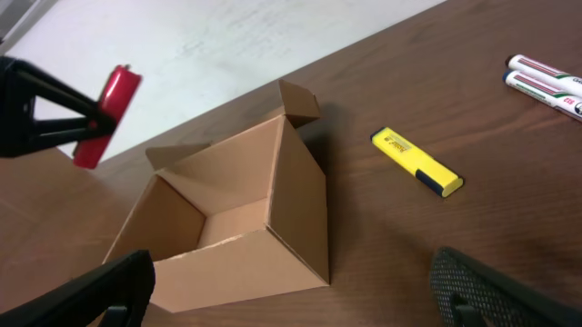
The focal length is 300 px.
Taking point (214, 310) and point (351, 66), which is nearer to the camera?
point (214, 310)

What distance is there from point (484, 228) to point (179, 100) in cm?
68.1

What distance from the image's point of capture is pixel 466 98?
321 mm

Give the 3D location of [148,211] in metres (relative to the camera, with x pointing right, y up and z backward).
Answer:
(-0.160, -0.056, -0.338)

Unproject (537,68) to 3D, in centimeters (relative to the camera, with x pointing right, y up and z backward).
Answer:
(23.7, 8.9, -27.7)

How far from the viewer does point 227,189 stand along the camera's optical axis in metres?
0.377

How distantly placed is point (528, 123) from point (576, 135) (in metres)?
0.035

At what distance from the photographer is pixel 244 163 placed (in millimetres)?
346

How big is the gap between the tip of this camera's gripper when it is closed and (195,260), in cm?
16.0

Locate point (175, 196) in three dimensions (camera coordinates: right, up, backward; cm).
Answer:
(-14.6, -4.4, -38.0)

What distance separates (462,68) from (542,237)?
234 mm

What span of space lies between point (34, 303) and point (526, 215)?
0.891 ft

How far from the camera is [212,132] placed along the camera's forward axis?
24.60 inches

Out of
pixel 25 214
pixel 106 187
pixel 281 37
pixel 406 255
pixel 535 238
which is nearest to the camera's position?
pixel 535 238

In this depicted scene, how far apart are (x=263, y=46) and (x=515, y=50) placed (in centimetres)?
42.0

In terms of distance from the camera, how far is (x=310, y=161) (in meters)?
0.320

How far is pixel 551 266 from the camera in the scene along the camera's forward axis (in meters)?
0.186

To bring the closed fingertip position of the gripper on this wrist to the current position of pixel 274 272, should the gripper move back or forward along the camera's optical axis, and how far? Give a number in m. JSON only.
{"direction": "forward", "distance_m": 0.149}

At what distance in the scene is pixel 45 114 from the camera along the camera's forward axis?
0.815 meters

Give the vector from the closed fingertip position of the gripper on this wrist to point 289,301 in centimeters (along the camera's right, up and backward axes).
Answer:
(0.1, -9.0, -16.9)

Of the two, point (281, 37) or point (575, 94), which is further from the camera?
point (281, 37)

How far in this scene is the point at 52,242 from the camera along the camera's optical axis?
0.671 metres

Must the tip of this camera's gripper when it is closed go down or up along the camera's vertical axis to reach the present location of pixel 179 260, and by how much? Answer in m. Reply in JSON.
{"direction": "down", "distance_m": 0.042}

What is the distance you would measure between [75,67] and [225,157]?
0.600 m

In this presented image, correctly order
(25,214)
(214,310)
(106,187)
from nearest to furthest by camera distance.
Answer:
(214,310) < (106,187) < (25,214)

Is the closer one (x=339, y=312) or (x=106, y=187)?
(x=339, y=312)

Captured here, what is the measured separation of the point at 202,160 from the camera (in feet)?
1.142
